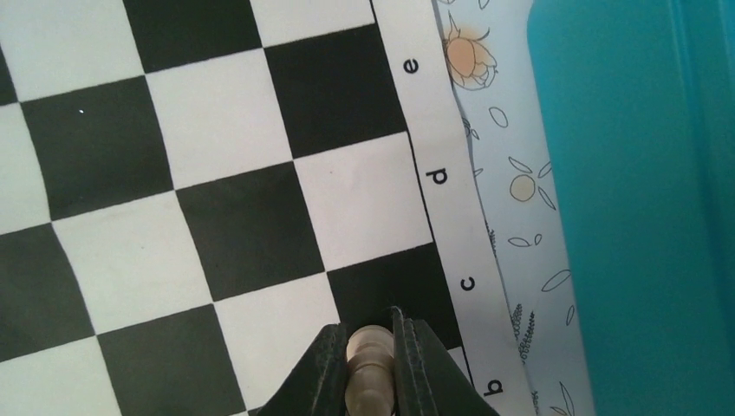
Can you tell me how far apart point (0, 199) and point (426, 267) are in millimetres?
132

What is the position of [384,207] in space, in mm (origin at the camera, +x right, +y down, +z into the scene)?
(5, -1, 122)

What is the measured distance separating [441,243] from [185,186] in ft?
0.275

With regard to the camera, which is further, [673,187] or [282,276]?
[282,276]

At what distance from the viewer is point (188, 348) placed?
0.386ft

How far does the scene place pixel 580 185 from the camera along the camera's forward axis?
0.375 ft

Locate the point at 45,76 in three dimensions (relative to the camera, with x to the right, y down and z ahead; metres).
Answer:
(-0.098, -0.041, 0.111)

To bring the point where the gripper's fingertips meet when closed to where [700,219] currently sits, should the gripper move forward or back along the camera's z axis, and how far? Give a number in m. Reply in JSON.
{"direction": "back", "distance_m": 0.018}

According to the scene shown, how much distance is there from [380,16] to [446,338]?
4.27 inches

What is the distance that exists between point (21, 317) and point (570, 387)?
0.182m

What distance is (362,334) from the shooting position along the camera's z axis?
117 millimetres

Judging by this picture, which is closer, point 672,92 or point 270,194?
point 672,92

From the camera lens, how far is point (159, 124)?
115 millimetres

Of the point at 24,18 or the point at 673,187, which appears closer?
the point at 673,187

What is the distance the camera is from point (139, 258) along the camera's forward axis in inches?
4.54

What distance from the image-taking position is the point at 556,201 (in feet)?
0.422

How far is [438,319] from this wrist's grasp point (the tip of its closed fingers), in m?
0.037

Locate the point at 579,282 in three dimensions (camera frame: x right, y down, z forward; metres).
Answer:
(0.071, 0.024, 0.125)

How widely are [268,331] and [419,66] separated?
99mm

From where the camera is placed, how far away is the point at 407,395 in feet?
0.211

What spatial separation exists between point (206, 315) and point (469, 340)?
0.087 m

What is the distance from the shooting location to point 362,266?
12.2 centimetres

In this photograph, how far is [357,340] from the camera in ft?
0.375

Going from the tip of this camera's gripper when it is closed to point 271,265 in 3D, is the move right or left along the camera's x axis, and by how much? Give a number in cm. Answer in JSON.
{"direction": "left", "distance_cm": 3.3}

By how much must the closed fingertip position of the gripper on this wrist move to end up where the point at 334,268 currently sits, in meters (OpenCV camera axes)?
(-0.013, -0.015, 0.026)
